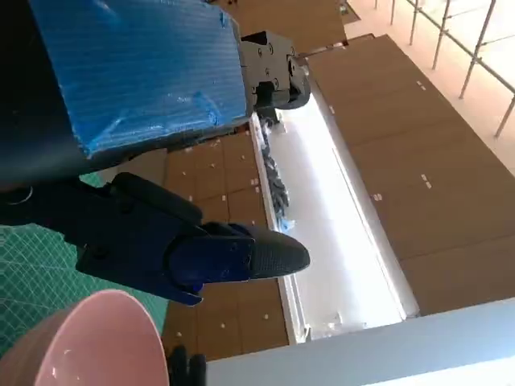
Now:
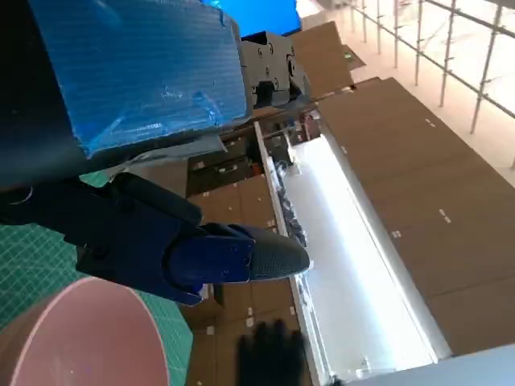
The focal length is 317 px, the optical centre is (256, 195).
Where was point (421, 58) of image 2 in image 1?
[418, 15]
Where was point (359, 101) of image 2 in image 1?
[351, 60]
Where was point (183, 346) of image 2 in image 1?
[159, 306]
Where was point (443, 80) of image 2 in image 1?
[439, 40]
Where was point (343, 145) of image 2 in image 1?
[331, 105]
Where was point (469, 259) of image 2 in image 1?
[445, 224]
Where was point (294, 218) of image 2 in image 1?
[278, 177]
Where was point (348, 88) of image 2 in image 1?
[340, 44]
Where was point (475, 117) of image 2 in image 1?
[466, 81]
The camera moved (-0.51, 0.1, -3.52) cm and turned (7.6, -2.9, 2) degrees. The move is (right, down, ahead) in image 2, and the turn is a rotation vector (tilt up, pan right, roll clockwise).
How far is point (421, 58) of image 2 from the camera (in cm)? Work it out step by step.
In image 1: (418, 15)
Lens distortion: small
With the camera's turn undone = (418, 15) rotated by (-7.6, 2.9, -2) degrees = (422, 58)
Shift in x = 422 − 421 = 1 px, too small to triangulate
Estimated depth ≈ 367.1 cm
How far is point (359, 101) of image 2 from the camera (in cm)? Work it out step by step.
In image 1: (351, 60)
Lens distortion: small
With the camera's turn undone = (351, 60) rotated by (-7.6, 2.9, -2) degrees = (360, 102)
Shift in x = 360 − 359 = 1 px, too small to triangulate
Estimated depth ≈ 329.6 cm
